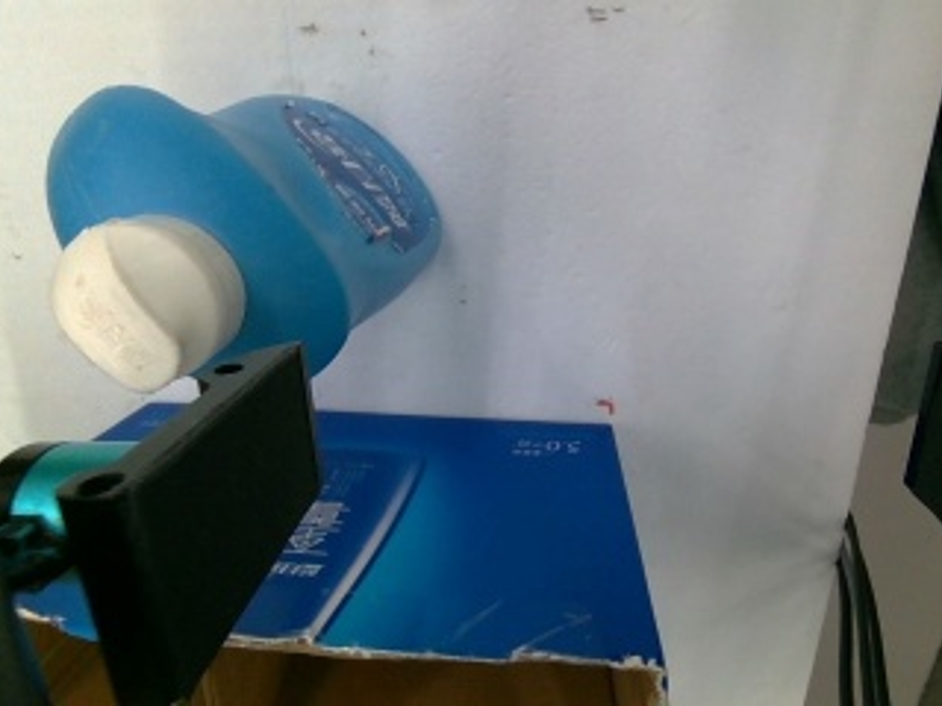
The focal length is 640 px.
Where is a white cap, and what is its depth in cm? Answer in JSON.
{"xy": [145, 277], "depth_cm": 11.8}
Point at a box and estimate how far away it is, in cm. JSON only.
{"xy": [454, 592], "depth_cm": 21.3}
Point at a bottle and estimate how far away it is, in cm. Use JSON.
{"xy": [245, 216], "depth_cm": 14.3}
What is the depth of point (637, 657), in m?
0.192
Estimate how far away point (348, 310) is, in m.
0.166
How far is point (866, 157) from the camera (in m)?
0.303
